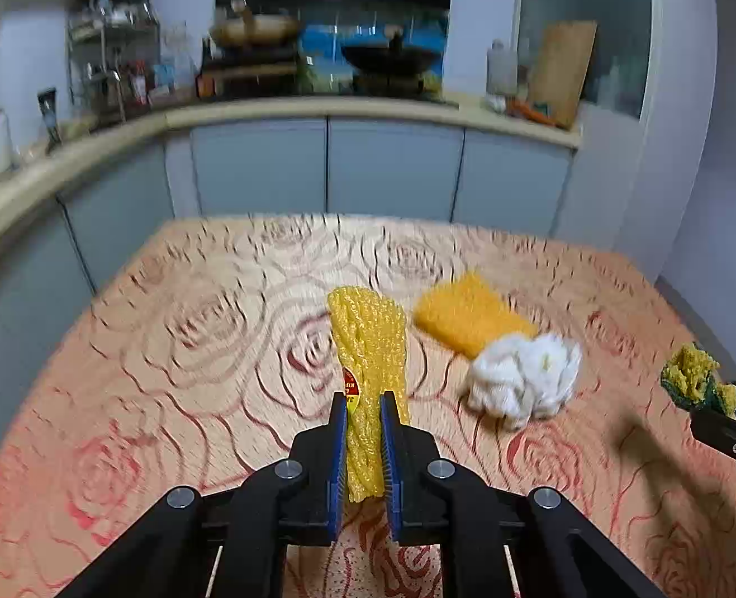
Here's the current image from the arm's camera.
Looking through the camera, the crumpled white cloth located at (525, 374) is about 171 mm away.
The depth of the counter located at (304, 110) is 746 mm.
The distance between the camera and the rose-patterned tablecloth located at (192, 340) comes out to 227 mm.
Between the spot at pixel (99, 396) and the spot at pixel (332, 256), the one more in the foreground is the spot at pixel (99, 396).
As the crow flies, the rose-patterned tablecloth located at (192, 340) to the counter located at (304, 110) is 715 mm.
